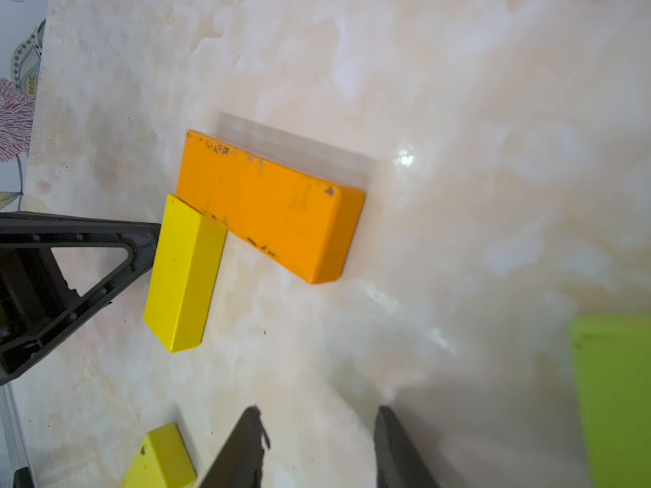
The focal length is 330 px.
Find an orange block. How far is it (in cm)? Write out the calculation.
Position in the image: (295, 214)
Opposite edges: (250, 243), (278, 164)
Span in pixels = √((278 - 250)² + (243 - 164)²) = 84 px
Actual span ≈ 2.6 cm
Distance from the camera = focal length × actual span / span in pixels = 330 × 2.6 / 84 = 10.2 cm
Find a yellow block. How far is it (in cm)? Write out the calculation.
Position in the image: (192, 235)
Opposite edges: (168, 349), (197, 212)
Span in pixels = √((197 - 168)² + (349 - 212)²) = 140 px
Actual span ≈ 5.9 cm
Distance from the camera = focal length × actual span / span in pixels = 330 × 5.9 / 140 = 13.9 cm
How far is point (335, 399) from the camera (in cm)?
10.8
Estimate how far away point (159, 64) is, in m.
0.19
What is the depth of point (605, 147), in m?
0.07
